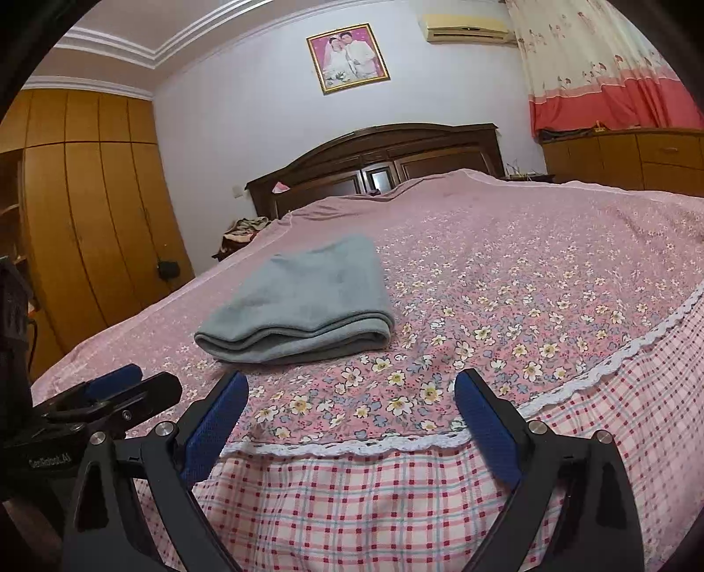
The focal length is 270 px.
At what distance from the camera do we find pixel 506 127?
6.600 ft

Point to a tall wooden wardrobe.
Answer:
(88, 229)

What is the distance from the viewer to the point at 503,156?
7.013 feet

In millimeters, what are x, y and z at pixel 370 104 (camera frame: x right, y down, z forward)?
(179, -1810, 2050)

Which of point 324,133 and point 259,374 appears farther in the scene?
point 324,133

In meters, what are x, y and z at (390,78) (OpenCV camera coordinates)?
(0.379, -2.093, 1.928)

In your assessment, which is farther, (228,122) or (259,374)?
(228,122)

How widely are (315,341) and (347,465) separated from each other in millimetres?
96

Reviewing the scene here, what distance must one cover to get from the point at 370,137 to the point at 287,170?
81.1 centimetres

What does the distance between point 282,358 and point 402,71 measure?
9.348 ft

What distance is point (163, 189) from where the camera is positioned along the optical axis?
2.27m

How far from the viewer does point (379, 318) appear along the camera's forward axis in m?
0.19

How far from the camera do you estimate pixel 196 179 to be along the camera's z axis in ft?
7.64

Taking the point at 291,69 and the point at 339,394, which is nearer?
the point at 339,394

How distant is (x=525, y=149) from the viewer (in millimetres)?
2072

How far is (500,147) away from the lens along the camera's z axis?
2105 millimetres

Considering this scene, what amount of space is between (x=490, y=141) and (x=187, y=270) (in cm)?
338.6

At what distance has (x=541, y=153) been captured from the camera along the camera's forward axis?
2047 millimetres
